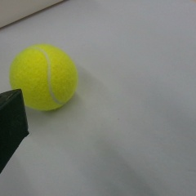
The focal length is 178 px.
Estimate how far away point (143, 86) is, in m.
0.217
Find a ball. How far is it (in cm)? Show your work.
Location: (43, 77)
Edge pixels: (22, 50), (65, 103)
Span in pixels = √((65 - 22)² + (103 - 50)²) = 68 px
Actual span ≈ 6.3 cm
Distance from the camera = focal length · actual span / span in pixels = 178 · 6.3 / 68 = 16.5 cm
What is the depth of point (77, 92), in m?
0.214
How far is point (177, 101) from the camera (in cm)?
20.1
